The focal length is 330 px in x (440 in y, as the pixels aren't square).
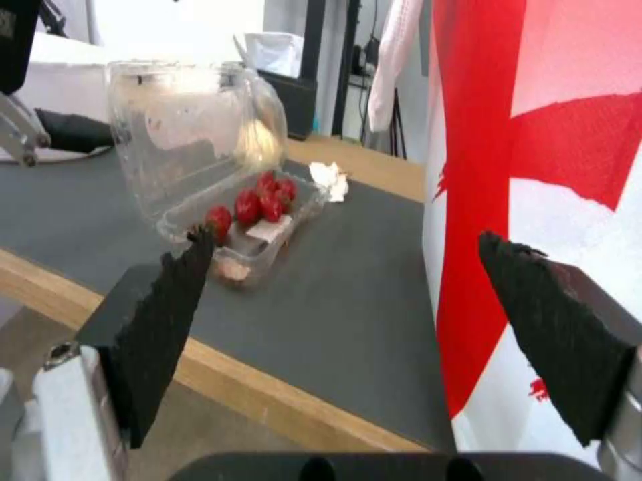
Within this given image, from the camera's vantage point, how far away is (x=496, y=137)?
0.504 ft

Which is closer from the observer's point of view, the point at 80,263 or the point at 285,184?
the point at 80,263

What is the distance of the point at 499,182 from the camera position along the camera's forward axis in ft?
0.500

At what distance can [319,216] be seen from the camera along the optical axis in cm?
42.9

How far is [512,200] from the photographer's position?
0.146 meters

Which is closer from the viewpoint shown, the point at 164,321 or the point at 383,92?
the point at 164,321

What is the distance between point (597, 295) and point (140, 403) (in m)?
0.114

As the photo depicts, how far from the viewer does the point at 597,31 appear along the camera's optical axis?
0.118 metres

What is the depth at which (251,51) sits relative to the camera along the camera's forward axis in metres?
0.724

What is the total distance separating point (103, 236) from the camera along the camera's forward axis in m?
0.304

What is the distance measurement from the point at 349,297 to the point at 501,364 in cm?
16.7

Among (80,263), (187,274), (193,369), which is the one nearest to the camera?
(187,274)

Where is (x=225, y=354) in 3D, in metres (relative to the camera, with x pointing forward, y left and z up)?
(0.232, 0.070, -0.061)

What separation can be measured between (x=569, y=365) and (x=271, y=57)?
0.742 metres

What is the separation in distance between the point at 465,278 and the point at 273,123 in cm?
39.7

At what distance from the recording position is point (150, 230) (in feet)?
1.070

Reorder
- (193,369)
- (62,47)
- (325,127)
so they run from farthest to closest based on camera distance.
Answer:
(325,127)
(62,47)
(193,369)

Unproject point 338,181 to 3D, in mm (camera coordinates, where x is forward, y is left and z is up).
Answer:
(495, -22, 67)

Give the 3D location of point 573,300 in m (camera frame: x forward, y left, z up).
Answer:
(0.081, -0.062, -0.011)

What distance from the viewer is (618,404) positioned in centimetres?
7.2

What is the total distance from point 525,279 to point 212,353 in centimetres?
20.0

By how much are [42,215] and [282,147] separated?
1.032 feet

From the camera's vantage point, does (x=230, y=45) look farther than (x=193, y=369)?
Yes
